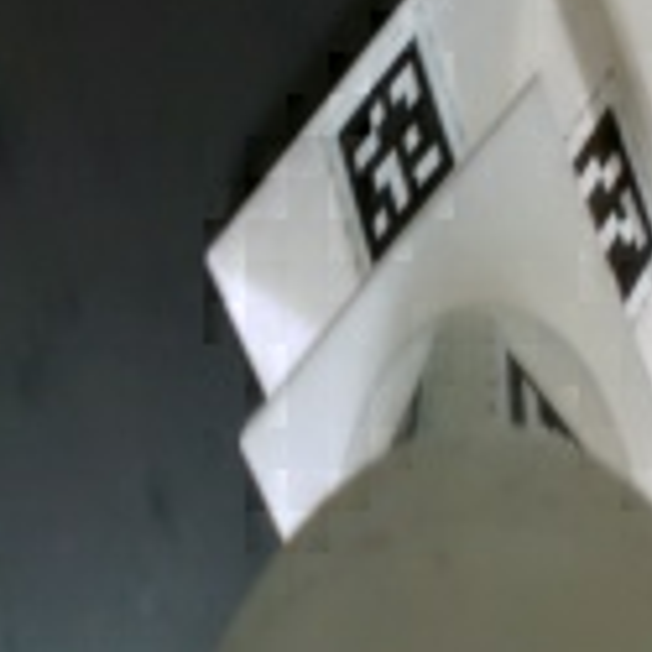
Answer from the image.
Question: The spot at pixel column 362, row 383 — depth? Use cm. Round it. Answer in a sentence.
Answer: The depth of the spot at pixel column 362, row 383 is 13 cm.

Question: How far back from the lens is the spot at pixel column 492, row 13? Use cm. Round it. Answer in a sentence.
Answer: The range from the camera to the spot at pixel column 492, row 13 is 16 cm.

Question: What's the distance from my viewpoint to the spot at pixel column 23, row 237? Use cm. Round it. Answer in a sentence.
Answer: The camera sees the spot at pixel column 23, row 237 at a depth of 20 cm.

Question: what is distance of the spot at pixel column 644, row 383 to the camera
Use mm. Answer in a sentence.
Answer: In this image, the depth of the spot at pixel column 644, row 383 is roughly 122 mm.

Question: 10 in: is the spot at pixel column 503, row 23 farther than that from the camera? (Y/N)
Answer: N

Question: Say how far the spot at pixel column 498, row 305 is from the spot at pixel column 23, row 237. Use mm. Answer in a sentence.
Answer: The estimated distance from the spot at pixel column 23, row 237 to the spot at pixel column 498, row 305 is 123 mm.

